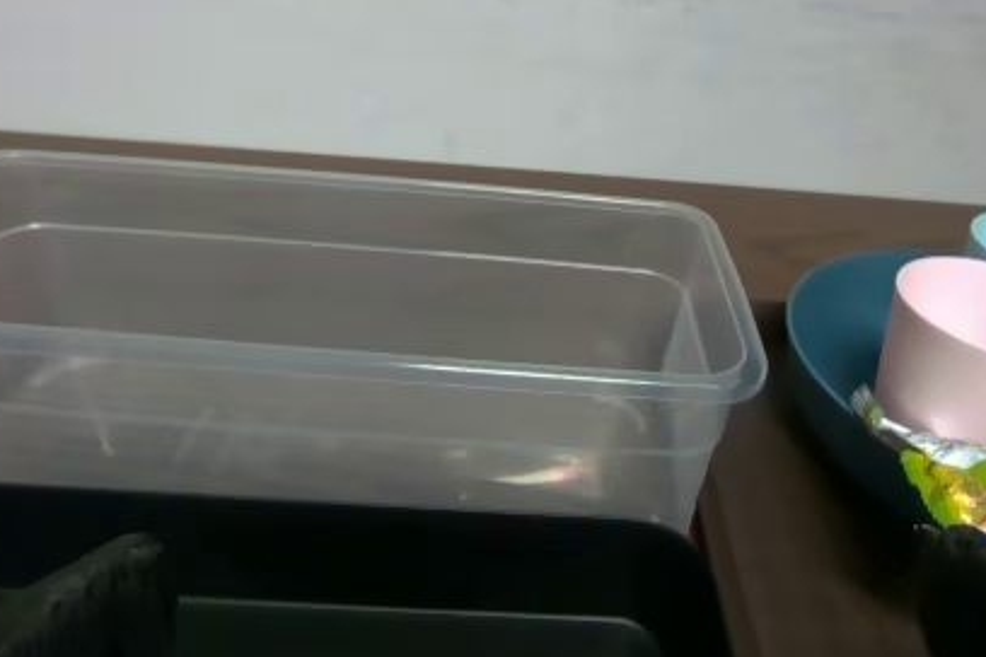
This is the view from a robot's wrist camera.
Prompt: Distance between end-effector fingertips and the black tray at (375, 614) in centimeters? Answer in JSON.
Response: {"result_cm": 19.8}

